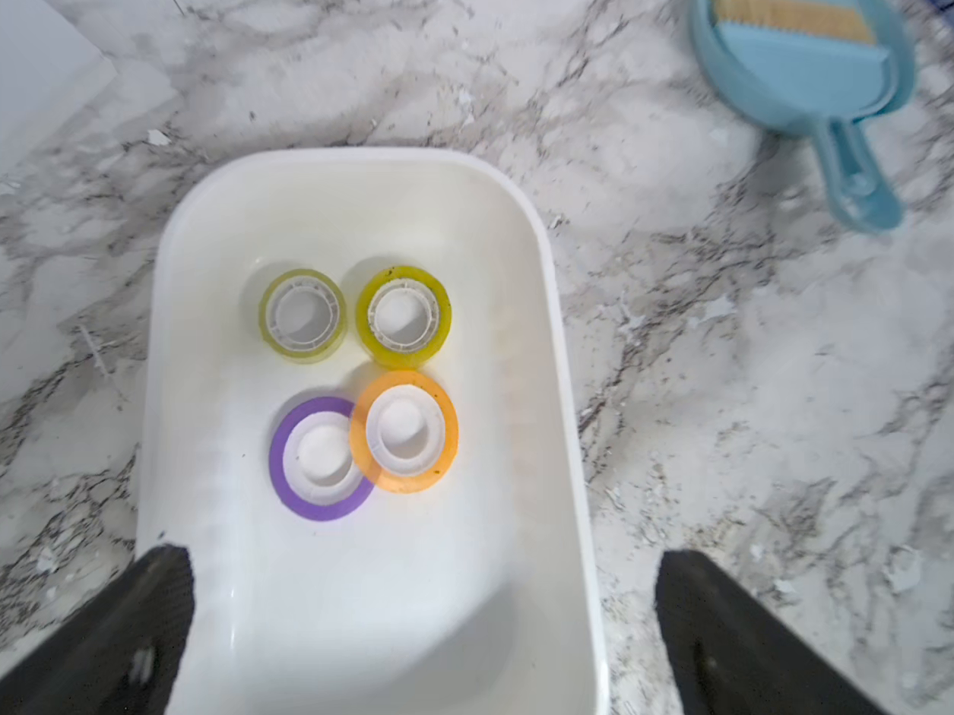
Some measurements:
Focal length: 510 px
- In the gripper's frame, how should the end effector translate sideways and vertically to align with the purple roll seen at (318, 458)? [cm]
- The sideways and vertical offset from the gripper's axis to the purple roll seen at (318, 458) is 5 cm left and 9 cm down.
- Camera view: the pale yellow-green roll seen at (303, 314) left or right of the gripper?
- left
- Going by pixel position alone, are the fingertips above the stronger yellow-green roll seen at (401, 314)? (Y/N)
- N.
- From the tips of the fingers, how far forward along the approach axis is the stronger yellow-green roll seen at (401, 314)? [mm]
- That'd be 161 mm.
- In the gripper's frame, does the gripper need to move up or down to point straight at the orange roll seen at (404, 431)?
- To aim directly at the orange roll seen at (404, 431), the end effector must shift, in its own frame, down.
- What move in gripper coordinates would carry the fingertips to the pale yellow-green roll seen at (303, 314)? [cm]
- Move the gripper 6 cm left, 4 cm down and 15 cm forward.
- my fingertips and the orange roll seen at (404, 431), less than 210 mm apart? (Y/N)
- Y
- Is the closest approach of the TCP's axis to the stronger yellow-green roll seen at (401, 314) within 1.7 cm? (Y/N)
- N
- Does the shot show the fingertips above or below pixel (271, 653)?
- In the shot, the fingertips are above pixel (271, 653).
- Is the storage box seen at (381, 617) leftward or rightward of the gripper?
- Should be left.
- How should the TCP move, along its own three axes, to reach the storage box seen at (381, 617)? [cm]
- In gripper coordinates, the offset from the fingertips to the storage box seen at (381, 617) is 2 cm left, 14 cm down and 8 cm forward.
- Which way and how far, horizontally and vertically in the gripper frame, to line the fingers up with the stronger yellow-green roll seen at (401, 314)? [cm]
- You'd move 1 cm left and 4 cm down.
